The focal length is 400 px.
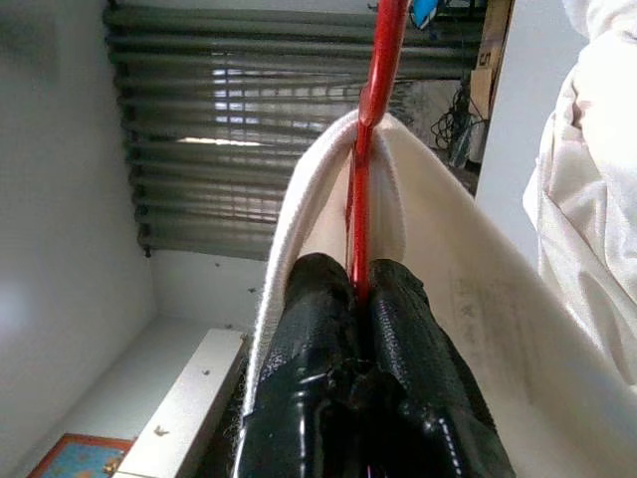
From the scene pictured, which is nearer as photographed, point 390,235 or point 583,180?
point 390,235

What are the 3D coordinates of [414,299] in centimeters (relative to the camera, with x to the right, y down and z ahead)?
(1.8, 1.2, 7.6)

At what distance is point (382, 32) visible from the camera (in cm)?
7.4

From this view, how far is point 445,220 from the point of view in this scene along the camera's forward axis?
0.414ft

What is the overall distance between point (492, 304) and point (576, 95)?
20.1 centimetres

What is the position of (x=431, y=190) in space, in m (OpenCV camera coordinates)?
(0.035, -0.013, 0.124)

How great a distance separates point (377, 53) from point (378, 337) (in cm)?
5.4

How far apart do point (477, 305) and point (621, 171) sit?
0.153 metres

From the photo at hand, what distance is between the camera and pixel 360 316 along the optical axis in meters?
0.080

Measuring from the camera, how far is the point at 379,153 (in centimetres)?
10.0

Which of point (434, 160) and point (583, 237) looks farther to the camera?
point (583, 237)

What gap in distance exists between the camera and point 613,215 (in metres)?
0.220

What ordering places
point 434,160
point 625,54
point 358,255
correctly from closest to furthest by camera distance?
point 358,255 < point 434,160 < point 625,54

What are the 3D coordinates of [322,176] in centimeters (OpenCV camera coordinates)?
(0.1, -1.4, 9.8)

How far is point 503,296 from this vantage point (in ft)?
0.427

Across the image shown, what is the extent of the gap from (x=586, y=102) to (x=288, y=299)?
25.6cm

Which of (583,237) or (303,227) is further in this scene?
(583,237)

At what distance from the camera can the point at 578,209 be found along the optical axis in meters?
0.250

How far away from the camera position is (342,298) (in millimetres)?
75

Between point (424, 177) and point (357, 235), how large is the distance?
0.137 feet

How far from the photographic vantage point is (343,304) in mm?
74

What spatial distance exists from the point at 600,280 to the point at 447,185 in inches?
6.55

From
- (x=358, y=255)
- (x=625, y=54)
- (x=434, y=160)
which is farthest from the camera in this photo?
(x=625, y=54)
